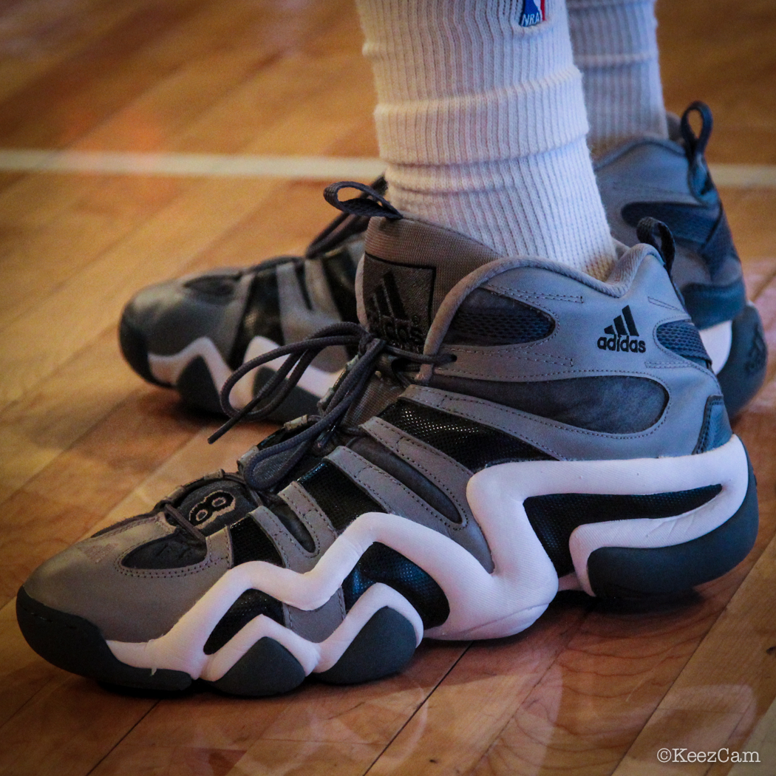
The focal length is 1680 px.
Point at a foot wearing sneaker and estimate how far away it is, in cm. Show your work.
Position in the image: (424, 480)
Endpoints: (39, 649), (707, 361)
Size in pixels = sqrt((707 - 39)**2 + (649 - 361)**2) = 727 px
Physical size ~ 30.7 cm
Depth = focal length * physical size / size in pixels = 1680 * 30.7 / 727 = 70.9 cm
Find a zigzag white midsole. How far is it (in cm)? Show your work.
Position in the image: (452, 562)
Endpoints: (122, 660), (746, 474)
Size in pixels = sqrt((746 - 122)**2 + (660 - 474)**2) = 651 px
Physical size ~ 27.4 cm
Depth = focal length * physical size / size in pixels = 1680 * 27.4 / 651 = 70.7 cm
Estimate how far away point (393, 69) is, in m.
0.710
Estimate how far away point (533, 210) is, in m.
0.715
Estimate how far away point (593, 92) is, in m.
0.889
